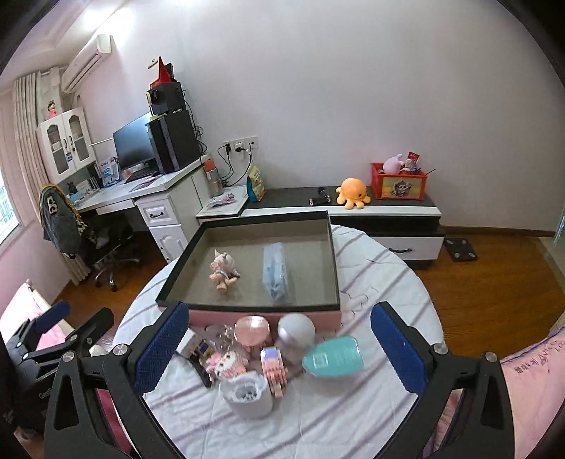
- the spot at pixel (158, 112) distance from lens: 0.99 metres
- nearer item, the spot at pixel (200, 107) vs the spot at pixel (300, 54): the spot at pixel (300, 54)
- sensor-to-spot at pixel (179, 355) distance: 0.27 metres
